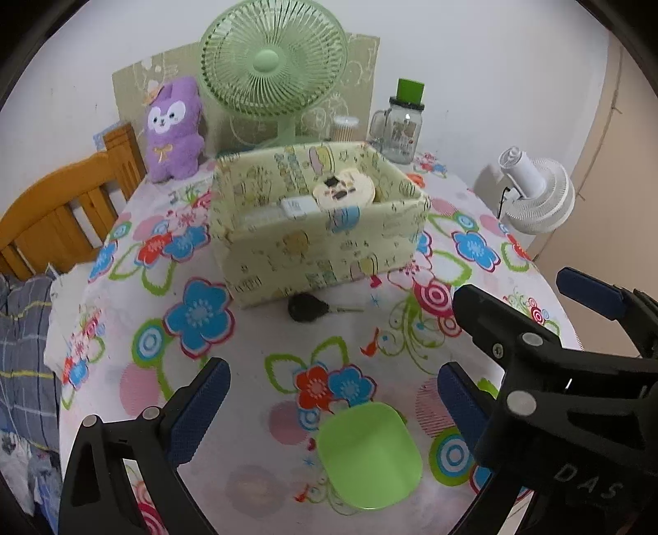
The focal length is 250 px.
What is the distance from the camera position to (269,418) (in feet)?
0.603

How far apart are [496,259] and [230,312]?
365 mm

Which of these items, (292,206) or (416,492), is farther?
(292,206)

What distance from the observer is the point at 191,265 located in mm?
275

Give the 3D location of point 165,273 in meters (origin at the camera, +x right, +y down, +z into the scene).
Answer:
(-0.207, -0.018, 0.265)

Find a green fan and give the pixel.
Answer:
(274, 66)

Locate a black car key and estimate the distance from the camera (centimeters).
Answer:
(306, 308), 24.6 centimeters

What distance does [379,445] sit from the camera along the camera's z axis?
0.170m

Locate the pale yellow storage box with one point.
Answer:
[313, 255]

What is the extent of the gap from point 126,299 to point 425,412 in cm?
35.5

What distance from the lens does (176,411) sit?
2.64 inches

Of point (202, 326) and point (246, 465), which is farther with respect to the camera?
point (202, 326)

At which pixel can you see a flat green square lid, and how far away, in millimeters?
(370, 455), 164 millimeters

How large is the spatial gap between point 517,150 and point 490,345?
0.766 metres

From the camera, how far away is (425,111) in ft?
1.678

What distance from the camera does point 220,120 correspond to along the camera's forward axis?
0.428 metres

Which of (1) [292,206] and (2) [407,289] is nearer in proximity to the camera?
(2) [407,289]

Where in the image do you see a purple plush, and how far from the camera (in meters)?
(175,130), 0.338 meters

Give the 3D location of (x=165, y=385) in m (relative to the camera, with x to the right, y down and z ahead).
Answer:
(-0.157, 0.092, 0.188)

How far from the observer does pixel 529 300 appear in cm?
27.7

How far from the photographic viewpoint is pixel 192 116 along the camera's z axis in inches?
13.59

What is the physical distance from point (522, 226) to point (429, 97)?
47.1cm
